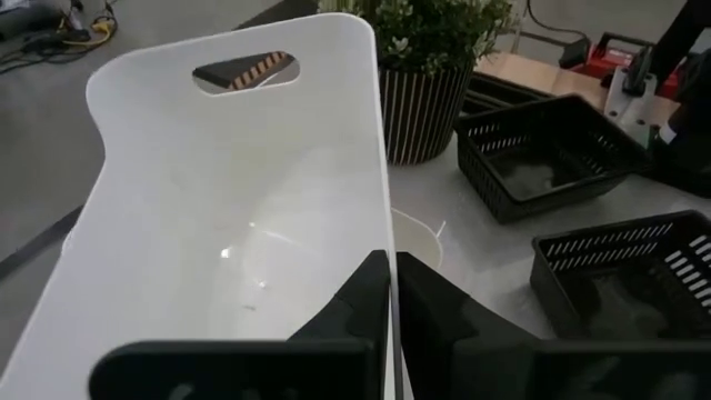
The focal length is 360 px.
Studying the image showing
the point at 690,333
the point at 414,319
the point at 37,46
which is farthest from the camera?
the point at 37,46

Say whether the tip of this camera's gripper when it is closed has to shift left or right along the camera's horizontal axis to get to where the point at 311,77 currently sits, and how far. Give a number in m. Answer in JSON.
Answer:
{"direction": "left", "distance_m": 0.036}

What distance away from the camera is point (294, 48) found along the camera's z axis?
18.6cm

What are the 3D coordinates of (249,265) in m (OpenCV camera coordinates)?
(-0.065, 0.037, 0.214)

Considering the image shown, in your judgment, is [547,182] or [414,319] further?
[547,182]

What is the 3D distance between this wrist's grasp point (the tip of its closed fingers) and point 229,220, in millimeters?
147

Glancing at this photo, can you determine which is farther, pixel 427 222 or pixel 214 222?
pixel 427 222

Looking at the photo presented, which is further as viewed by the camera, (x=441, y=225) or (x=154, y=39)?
(x=154, y=39)

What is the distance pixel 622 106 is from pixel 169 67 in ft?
1.642

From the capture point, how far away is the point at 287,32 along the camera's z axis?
0.596 ft

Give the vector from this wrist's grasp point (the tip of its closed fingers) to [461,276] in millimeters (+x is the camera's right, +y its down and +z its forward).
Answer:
(80, 45, 207)

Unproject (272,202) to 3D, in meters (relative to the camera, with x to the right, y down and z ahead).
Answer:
(-0.054, 0.000, 0.225)

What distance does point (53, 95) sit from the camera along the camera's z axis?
1.873 metres

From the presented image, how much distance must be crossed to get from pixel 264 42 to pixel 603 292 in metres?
0.327

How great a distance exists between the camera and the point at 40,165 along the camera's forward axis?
1.570m

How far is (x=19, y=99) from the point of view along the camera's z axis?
72.75 inches

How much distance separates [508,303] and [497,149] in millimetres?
181

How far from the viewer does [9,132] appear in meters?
1.693

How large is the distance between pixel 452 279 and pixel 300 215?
0.537 feet

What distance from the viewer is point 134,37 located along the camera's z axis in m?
2.248

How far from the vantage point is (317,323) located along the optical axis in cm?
6.3

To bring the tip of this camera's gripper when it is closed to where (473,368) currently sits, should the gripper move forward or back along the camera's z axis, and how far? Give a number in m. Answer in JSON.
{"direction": "back", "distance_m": 0.059}

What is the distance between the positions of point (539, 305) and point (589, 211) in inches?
5.05

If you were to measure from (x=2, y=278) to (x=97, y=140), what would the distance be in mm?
703

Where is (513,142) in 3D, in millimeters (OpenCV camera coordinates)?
(176, -69, 408)

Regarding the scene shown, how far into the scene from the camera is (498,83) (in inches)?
19.05

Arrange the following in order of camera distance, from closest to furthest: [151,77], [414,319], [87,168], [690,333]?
1. [414,319]
2. [151,77]
3. [690,333]
4. [87,168]
